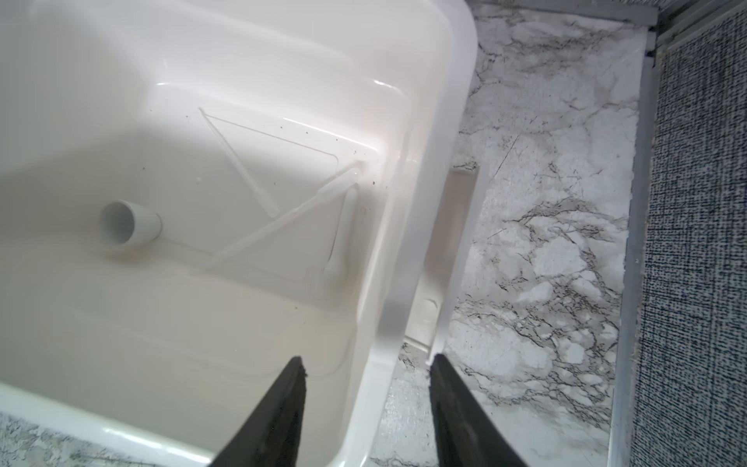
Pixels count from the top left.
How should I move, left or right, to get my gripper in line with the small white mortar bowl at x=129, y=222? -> left
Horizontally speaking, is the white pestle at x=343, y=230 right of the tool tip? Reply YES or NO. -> NO
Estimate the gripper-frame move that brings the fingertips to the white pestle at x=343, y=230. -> left by 18 mm, down by 50 mm, forward by 195 mm
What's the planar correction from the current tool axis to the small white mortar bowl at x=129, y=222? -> left by 225 mm, down by 26 mm
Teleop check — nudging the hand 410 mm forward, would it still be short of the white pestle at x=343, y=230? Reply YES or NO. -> NO
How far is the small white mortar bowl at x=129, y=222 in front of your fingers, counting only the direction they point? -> roughly 170 mm
